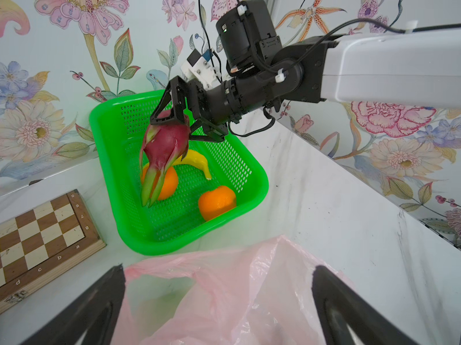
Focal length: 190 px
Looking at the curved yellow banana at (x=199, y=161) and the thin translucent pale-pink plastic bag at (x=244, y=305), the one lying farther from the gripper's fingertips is the curved yellow banana.
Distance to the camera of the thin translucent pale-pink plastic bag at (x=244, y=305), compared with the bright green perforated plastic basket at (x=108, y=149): closer.
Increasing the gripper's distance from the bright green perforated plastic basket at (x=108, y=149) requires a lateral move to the right.
